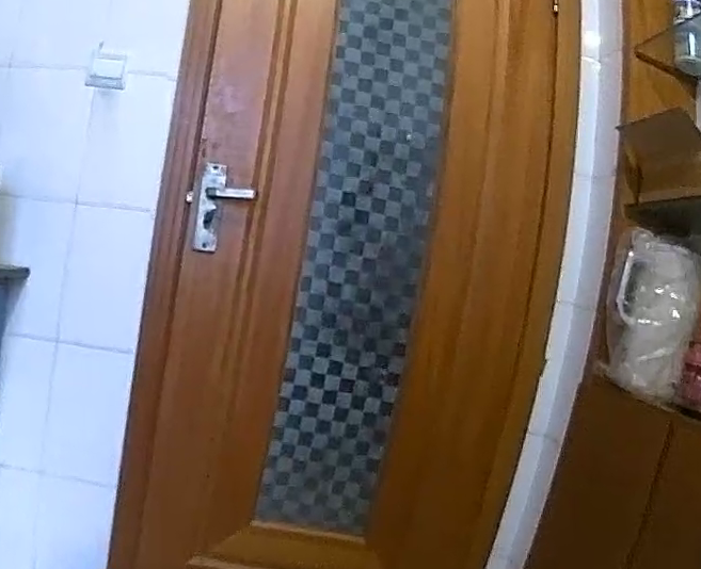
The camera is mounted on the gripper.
Give me the range from the camera to the point at (x=440, y=97). -> It's 1.4 m away.
How far away does the point at (x=441, y=389) sit from the point where this was shot? -> I'd estimate 1.4 m.
I'd like the distance from the camera to the point at (x=554, y=566). -> That's 1.2 m.
Could you tell me how far apart the point at (x=226, y=254) and the point at (x=52, y=542) really are? -> 0.8 m or so.
Give me the depth of the point at (x=287, y=457). -> Estimated at 1.3 m.
Does the point at (x=474, y=152) lie beyond 0.8 m of the camera? (yes/no) -> Yes
So how far is the point at (x=554, y=566) from the point at (x=287, y=457)? -> Roughly 0.6 m.
Give me the depth of the point at (x=52, y=542). -> That's 1.3 m.
